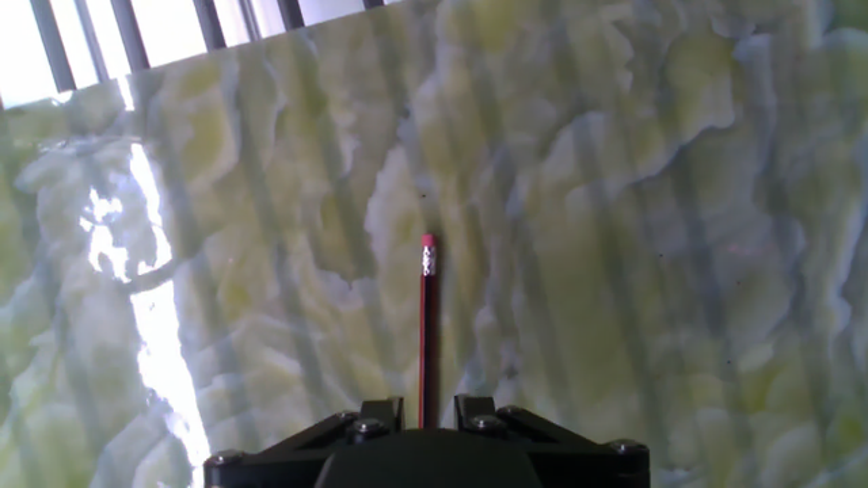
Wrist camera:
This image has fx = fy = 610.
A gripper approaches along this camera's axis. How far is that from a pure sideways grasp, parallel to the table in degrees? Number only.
83
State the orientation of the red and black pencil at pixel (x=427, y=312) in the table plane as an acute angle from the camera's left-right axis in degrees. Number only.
90
